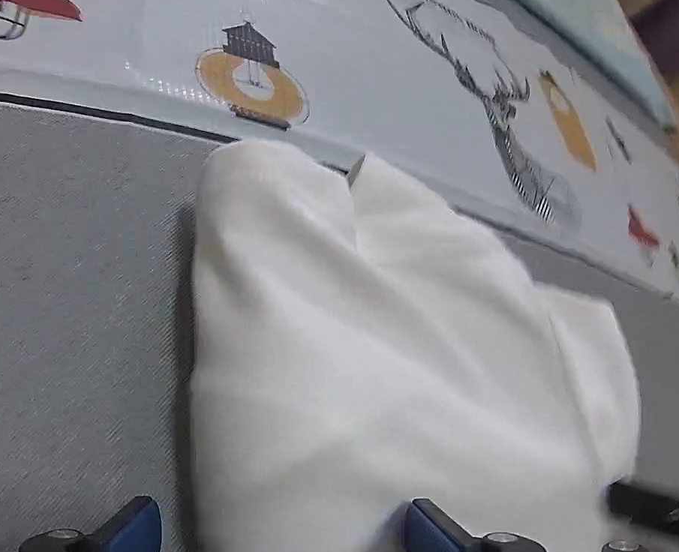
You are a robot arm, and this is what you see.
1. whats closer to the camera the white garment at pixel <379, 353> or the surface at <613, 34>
The white garment at pixel <379, 353>.
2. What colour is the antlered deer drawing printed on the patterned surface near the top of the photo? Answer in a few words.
Black and grey
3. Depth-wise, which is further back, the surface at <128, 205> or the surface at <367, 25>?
The surface at <367, 25>.
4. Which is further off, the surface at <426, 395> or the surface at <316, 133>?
The surface at <316, 133>.
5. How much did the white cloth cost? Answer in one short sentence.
The photo doesn't show what the white cloth cost, so I can't tell.
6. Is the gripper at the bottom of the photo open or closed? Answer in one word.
Open
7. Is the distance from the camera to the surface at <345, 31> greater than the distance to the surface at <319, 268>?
Yes.
